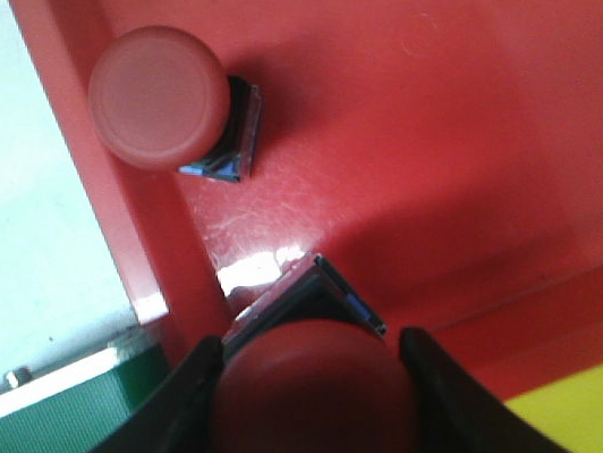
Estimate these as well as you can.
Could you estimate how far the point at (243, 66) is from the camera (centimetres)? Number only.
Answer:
22.2
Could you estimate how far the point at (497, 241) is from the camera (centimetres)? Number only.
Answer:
21.5
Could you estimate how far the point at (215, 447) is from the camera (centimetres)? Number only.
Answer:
8.9
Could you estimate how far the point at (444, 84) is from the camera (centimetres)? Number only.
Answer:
21.6
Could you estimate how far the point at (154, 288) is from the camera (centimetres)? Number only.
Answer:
19.7
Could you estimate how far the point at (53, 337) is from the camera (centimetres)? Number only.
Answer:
23.1
